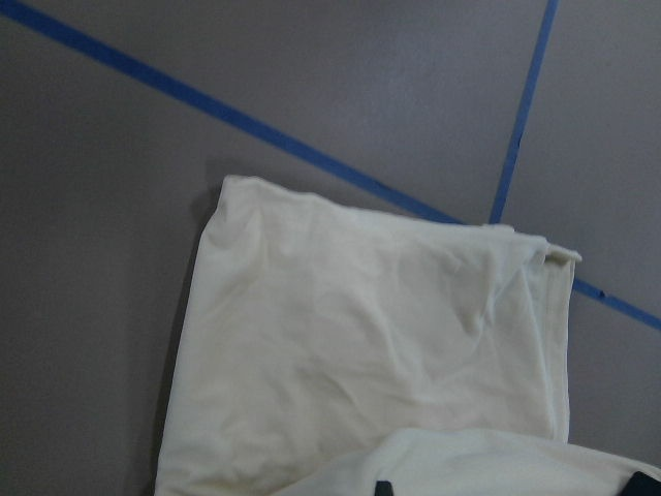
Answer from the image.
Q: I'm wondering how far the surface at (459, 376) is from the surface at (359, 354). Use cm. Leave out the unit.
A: 8.6
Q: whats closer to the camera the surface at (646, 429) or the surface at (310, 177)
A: surface at (310, 177)
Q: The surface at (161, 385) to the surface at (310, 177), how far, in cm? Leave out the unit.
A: 15.0
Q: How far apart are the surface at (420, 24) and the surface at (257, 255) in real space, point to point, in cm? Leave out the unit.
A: 20.1
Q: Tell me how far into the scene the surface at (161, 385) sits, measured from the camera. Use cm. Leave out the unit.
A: 26.7
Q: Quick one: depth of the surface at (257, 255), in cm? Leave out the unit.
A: 27.6
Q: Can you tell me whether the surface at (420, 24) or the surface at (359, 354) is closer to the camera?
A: surface at (359, 354)
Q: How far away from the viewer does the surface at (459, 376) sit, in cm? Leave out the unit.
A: 33.3
